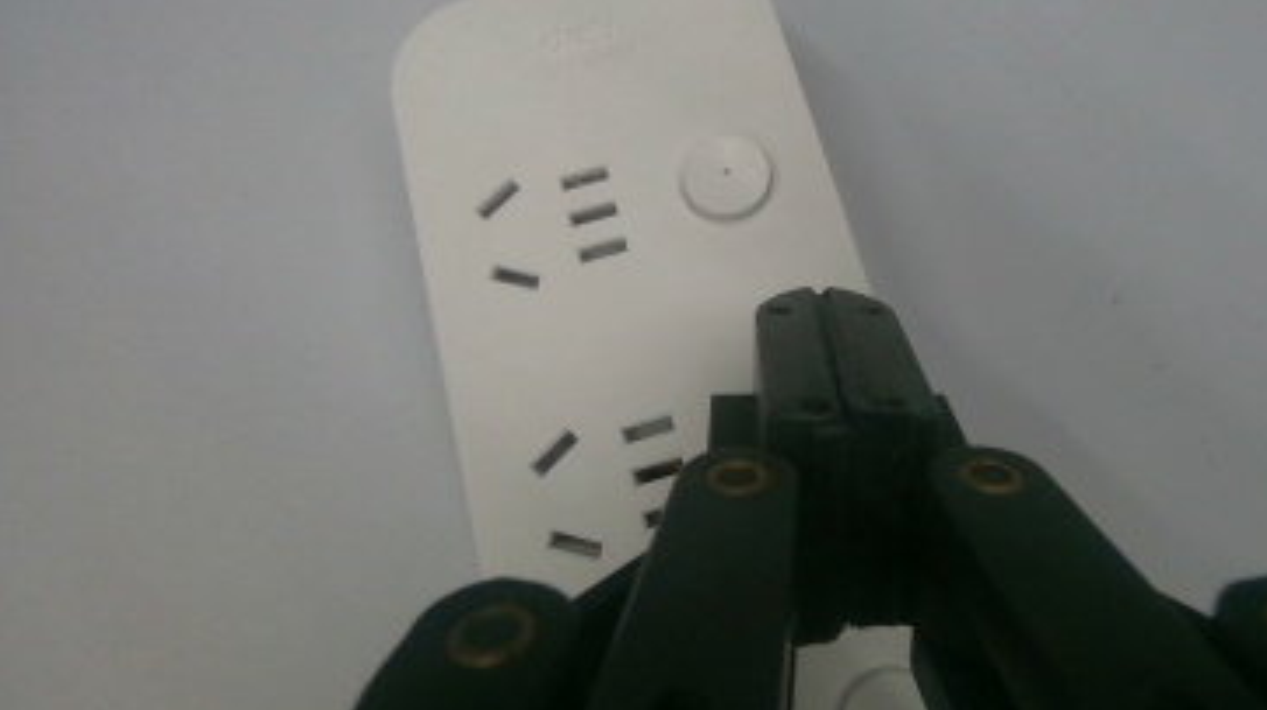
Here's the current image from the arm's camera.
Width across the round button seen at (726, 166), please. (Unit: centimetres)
It measures about 1.4 centimetres.
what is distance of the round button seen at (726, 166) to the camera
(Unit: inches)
Approximately 4.8 inches.
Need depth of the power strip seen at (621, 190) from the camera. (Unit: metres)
0.121 metres from the camera.
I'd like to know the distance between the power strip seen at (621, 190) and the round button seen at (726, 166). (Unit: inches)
Around 0.7 inches.
